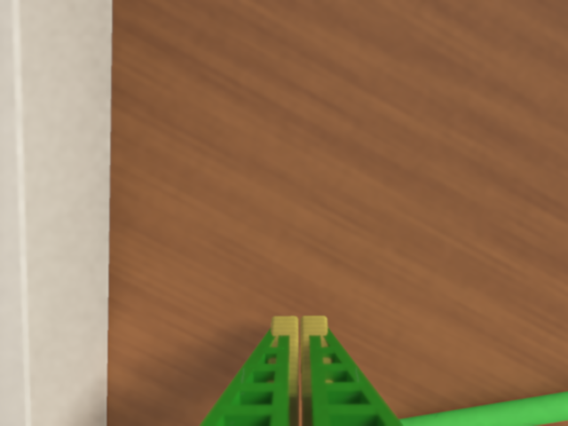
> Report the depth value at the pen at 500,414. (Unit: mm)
178
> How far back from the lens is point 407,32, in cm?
15.4
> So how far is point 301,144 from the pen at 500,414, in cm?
10.4
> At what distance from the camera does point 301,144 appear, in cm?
16.2
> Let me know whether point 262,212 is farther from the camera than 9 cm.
yep
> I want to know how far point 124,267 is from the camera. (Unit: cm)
17.3
